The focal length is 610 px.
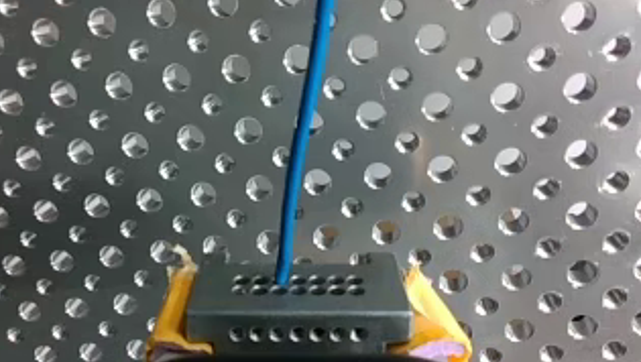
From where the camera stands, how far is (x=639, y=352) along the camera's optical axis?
0.210 meters

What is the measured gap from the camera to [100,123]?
0.205 metres

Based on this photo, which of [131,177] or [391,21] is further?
[131,177]

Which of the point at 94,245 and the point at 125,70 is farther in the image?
the point at 94,245

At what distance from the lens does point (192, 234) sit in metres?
0.214

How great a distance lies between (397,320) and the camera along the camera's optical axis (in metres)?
0.106

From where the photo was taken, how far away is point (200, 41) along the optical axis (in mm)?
193

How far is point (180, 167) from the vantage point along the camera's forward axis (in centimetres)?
20.6

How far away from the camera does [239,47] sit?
191 millimetres

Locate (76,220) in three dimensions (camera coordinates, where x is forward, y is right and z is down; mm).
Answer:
(217, -88, 14)

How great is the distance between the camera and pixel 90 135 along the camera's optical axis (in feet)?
0.674

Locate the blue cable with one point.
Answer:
(302,137)

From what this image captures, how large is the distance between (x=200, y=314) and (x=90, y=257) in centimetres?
13.1

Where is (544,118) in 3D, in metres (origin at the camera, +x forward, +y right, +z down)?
(0.189, 0.067, -0.019)

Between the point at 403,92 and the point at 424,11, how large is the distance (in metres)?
0.024

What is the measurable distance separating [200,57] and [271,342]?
4.42 inches

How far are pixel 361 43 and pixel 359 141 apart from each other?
0.030m

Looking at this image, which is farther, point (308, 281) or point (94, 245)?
point (94, 245)
